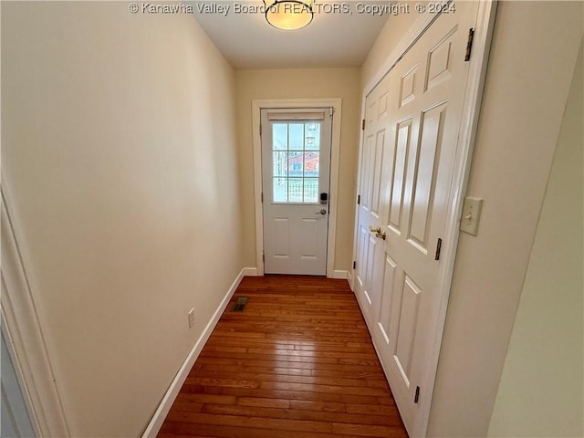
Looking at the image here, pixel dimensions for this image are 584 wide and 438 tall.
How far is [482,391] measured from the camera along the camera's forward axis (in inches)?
27.8

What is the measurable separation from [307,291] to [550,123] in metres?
2.34

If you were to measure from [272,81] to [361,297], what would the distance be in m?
2.40

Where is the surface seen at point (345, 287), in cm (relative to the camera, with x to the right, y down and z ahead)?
(62, 80, 264)

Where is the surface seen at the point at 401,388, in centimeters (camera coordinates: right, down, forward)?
(61, 94, 127)

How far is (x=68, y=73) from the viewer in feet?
2.38

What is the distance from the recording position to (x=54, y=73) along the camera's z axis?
2.24 ft

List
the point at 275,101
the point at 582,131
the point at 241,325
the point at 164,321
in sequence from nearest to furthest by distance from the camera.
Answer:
the point at 582,131 < the point at 164,321 < the point at 241,325 < the point at 275,101

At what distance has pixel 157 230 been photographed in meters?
1.19

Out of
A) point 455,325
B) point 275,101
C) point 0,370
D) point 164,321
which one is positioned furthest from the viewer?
point 275,101

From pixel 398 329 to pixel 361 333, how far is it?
657 millimetres

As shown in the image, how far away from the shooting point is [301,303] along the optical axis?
234 centimetres

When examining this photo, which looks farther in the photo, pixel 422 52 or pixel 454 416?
pixel 422 52

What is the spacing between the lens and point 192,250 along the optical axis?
5.23 feet

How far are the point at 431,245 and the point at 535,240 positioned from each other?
44 centimetres

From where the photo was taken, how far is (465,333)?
79 cm

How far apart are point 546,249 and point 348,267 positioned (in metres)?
2.35

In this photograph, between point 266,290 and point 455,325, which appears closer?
point 455,325

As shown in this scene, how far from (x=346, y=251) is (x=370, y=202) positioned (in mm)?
1006

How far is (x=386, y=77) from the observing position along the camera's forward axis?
1.59m

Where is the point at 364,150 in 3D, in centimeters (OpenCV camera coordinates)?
(70, -66, 218)

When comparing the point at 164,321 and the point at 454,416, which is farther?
the point at 164,321

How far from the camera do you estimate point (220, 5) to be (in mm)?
1468
